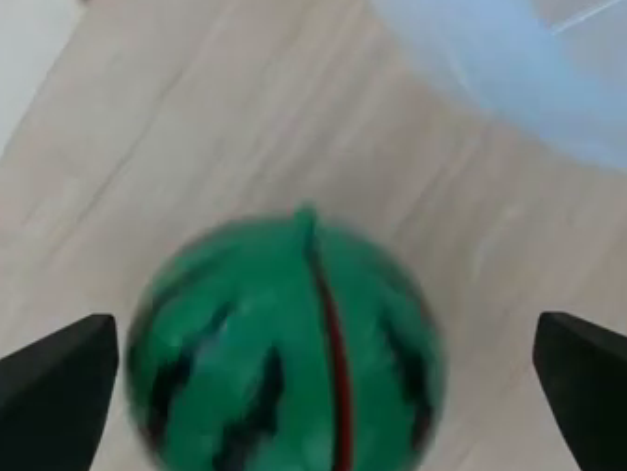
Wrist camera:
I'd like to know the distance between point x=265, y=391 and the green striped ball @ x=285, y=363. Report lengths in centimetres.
0.6 centimetres.
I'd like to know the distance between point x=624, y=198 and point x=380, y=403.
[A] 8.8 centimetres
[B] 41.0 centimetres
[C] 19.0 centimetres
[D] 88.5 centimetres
[A] 8.8 centimetres
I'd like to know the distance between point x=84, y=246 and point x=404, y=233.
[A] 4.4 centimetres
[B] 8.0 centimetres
[B] 8.0 centimetres
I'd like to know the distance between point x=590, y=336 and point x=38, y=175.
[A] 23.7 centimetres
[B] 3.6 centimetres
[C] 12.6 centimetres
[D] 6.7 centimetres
[C] 12.6 centimetres
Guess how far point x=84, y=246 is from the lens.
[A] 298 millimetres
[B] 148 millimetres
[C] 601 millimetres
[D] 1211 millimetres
[B] 148 millimetres
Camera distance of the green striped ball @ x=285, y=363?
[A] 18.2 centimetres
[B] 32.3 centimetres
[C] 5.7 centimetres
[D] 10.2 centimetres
[D] 10.2 centimetres
